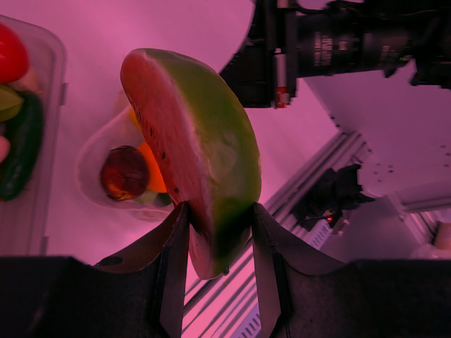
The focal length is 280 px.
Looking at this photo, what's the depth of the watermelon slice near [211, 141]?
11.6 cm

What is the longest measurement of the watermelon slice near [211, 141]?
11.3 cm

